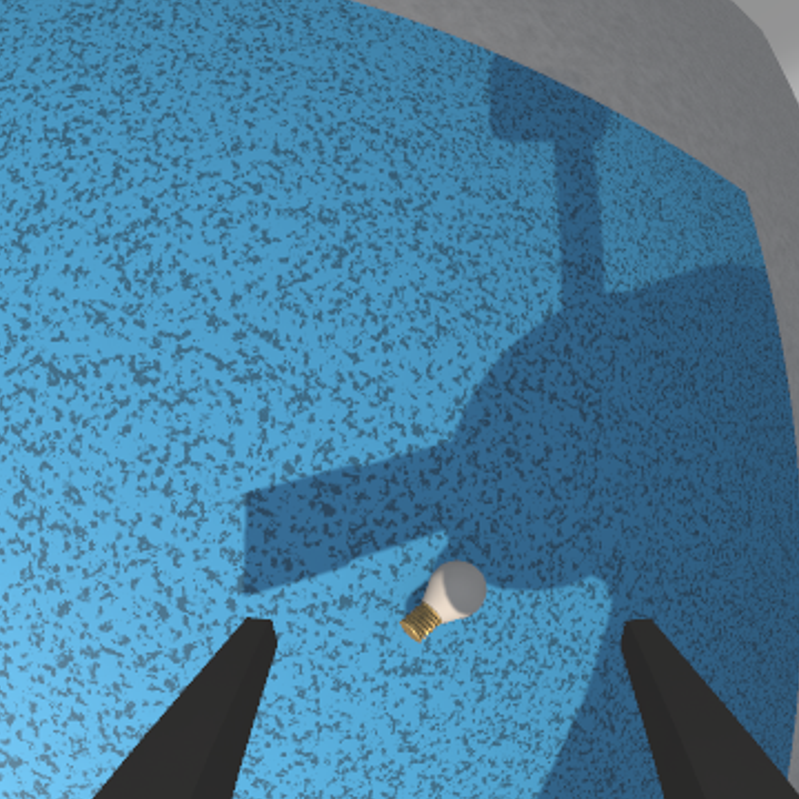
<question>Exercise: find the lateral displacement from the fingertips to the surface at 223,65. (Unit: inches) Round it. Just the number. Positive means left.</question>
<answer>+4</answer>
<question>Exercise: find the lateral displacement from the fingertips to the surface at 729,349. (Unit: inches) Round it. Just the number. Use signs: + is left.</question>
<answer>-8</answer>
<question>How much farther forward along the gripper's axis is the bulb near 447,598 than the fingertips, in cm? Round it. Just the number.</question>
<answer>5</answer>
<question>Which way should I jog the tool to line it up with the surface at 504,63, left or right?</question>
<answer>right</answer>
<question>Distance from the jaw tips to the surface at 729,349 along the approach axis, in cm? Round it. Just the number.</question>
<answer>25</answer>
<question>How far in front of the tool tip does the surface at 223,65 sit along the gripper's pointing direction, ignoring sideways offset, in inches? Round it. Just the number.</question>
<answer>5</answer>
